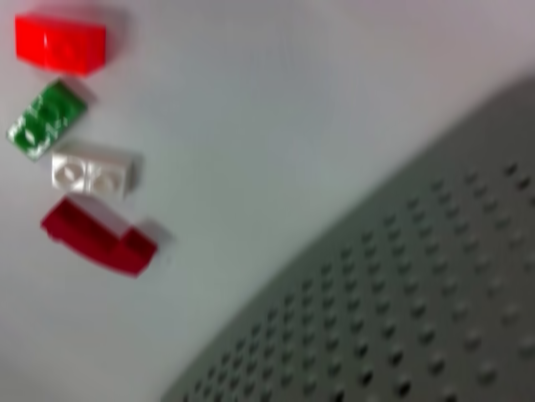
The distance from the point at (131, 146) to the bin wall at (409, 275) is 13.1 cm.
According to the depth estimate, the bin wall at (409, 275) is 15.2 cm from the camera.
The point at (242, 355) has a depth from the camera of 20.5 cm.
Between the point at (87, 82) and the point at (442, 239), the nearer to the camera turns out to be the point at (442, 239).
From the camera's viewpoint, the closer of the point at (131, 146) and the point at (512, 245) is the point at (512, 245).
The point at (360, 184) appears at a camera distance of 22.3 cm.
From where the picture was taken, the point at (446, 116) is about 20.8 cm away.
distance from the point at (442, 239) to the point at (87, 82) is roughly 15.2 cm
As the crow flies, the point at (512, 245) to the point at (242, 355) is 11.7 cm.
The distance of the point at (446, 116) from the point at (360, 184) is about 4.5 cm.
